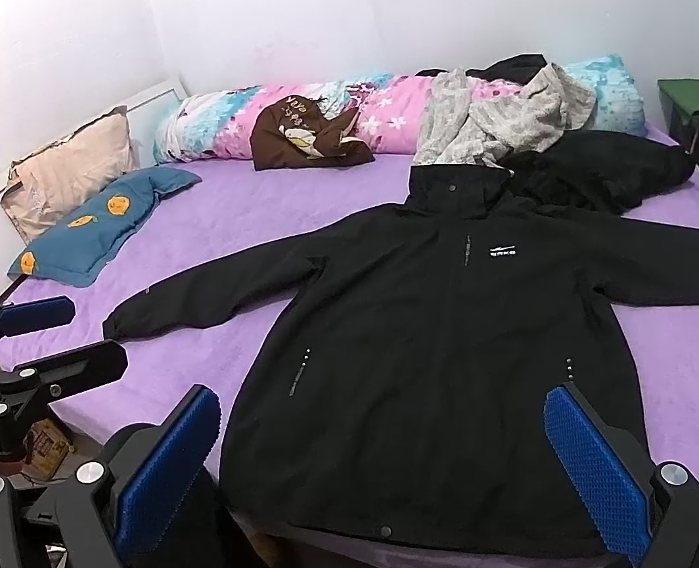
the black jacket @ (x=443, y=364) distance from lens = 564 mm
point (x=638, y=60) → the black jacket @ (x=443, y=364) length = 1446 mm
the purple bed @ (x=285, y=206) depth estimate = 1132 mm
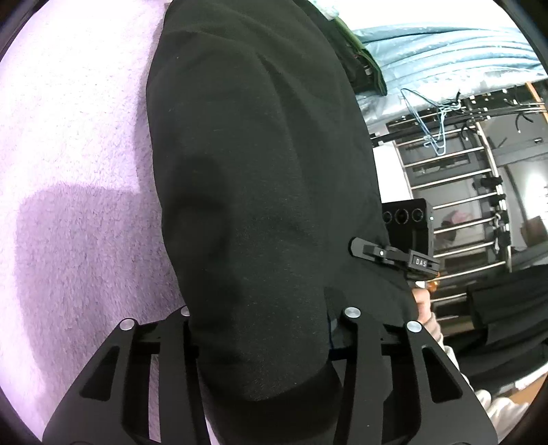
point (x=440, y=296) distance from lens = 933 mm
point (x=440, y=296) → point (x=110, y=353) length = 1464 mm
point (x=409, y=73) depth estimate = 688 mm
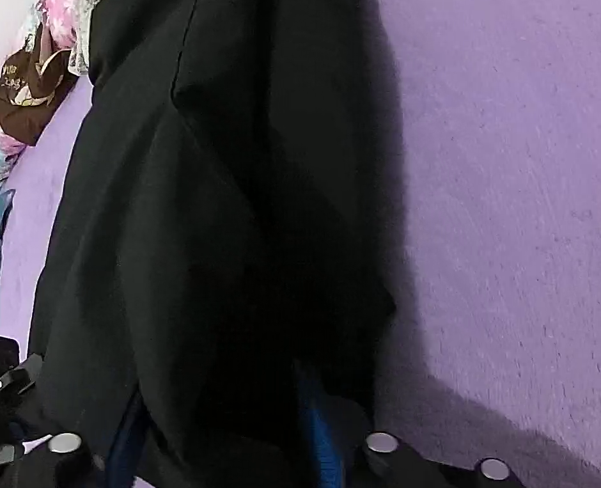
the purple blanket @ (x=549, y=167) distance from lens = 98 mm
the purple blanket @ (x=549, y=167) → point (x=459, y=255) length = 41 mm
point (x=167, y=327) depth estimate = 93 mm
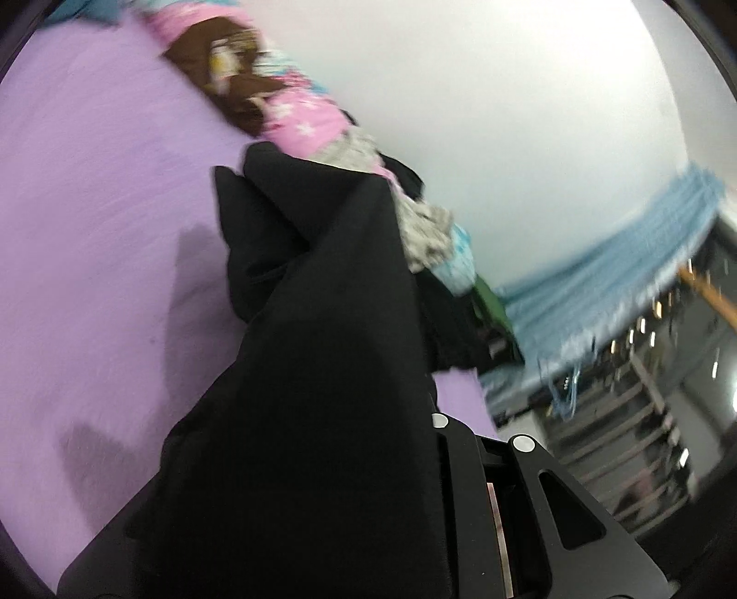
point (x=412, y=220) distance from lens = 780 mm
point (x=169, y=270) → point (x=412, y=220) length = 660 mm
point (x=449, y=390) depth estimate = 667 mm
